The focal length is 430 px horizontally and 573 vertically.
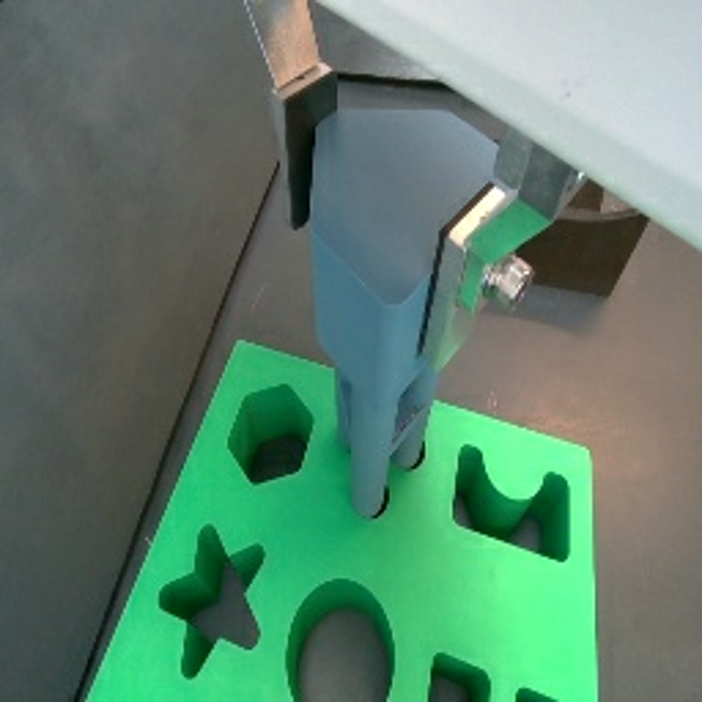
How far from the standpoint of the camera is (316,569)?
22.6 cm

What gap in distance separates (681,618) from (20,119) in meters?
0.478

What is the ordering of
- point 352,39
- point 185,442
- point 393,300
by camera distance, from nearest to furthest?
point 393,300, point 185,442, point 352,39

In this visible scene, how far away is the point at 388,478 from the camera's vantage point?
0.811ft

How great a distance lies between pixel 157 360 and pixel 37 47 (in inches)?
7.19

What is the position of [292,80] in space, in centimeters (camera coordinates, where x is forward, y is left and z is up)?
(13.3, 1.6, 6.4)

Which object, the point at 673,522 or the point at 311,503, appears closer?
the point at 311,503

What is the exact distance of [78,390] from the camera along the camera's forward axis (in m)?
0.274

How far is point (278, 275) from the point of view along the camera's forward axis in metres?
0.391

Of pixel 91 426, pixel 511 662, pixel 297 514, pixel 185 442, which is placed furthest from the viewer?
pixel 185 442

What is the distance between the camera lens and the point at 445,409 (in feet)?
0.872

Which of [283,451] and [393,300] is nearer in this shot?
[393,300]

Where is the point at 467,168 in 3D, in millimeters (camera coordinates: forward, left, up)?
(149, -43, 48)

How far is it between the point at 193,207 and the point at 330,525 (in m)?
0.242

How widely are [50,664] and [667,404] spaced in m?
0.427

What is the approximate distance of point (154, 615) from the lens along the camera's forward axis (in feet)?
0.715

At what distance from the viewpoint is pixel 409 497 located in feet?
0.793

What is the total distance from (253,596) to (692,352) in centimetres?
35.8

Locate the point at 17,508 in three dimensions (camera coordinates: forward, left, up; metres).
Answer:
(0.240, 0.183, -0.066)

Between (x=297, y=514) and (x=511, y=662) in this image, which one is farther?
(x=297, y=514)

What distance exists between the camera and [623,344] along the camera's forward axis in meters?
0.344

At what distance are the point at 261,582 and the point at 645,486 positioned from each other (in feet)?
0.853

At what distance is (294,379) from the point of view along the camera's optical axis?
0.919ft
